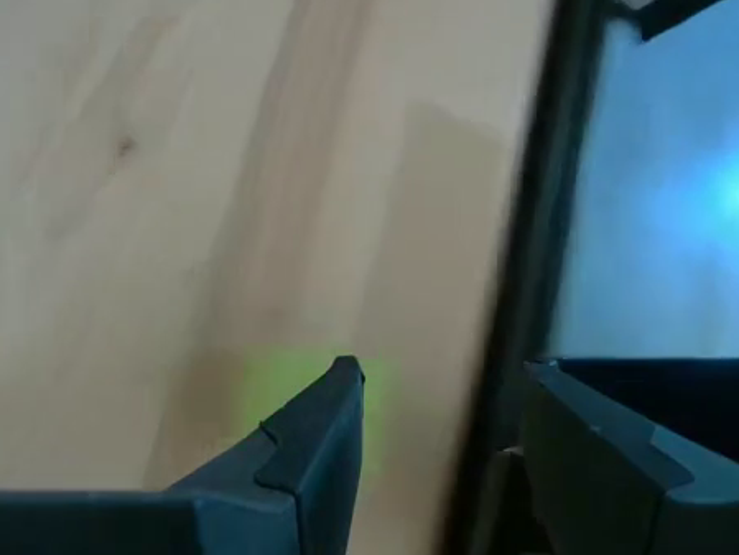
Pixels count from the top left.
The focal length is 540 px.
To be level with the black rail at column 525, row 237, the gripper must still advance 10.0 centimeters.
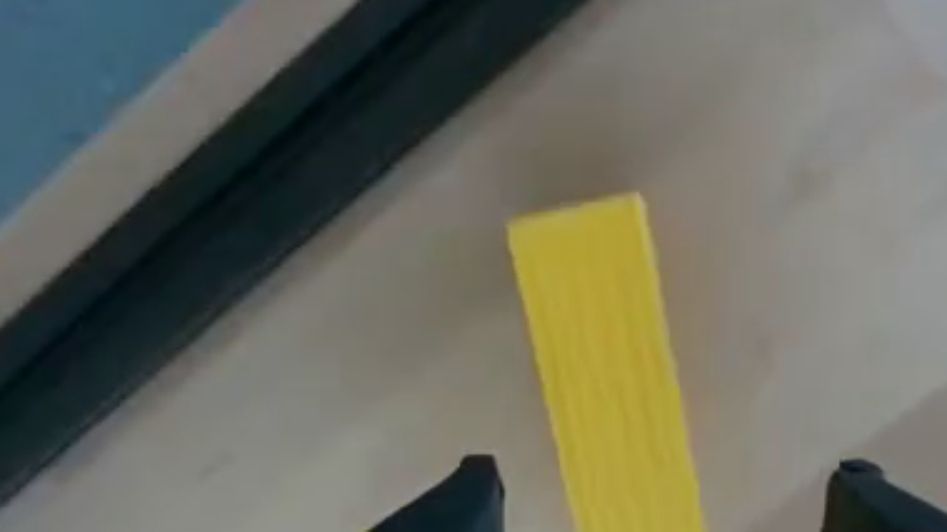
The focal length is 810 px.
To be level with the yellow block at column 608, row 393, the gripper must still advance 3.7 centimeters.
